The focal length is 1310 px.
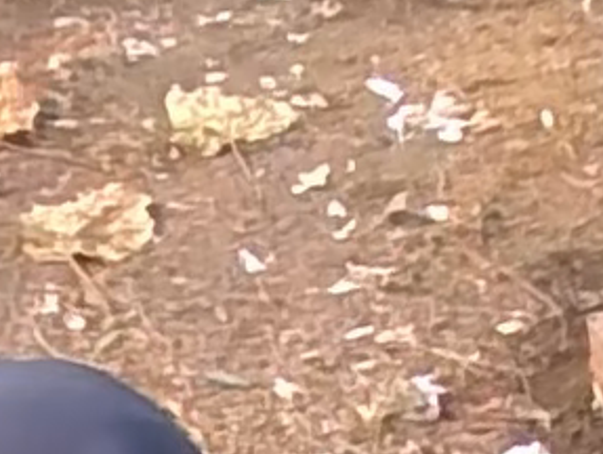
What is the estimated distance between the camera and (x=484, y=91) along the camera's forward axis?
5.613 feet

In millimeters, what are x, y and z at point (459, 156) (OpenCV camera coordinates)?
(189, -84, 1566)

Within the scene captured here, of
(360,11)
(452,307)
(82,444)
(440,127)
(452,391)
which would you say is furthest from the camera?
(360,11)

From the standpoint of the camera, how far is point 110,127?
1.647m

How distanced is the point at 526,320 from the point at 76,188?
0.551 metres

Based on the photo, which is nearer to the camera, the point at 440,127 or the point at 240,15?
the point at 440,127

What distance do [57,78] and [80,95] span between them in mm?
39

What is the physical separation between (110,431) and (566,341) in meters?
0.966

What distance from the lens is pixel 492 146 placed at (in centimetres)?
157.4

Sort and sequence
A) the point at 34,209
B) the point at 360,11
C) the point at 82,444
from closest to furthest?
the point at 82,444 < the point at 34,209 < the point at 360,11

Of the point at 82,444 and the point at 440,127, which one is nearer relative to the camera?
the point at 82,444

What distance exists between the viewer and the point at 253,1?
217.1cm

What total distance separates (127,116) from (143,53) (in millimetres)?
194

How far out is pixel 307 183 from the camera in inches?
59.70

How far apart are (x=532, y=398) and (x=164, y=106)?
2.253 ft

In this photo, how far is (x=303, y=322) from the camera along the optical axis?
128.4 centimetres

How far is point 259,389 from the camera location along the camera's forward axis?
1.168 metres

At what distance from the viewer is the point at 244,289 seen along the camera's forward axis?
4.407 ft

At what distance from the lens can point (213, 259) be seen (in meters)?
1.414

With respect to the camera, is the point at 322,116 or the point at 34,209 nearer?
the point at 34,209

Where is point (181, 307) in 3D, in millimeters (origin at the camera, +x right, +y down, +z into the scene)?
(-120, 81, 1317)

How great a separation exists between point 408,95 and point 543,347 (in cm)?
56.7

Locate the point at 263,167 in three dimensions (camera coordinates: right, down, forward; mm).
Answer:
(-44, -71, 1551)
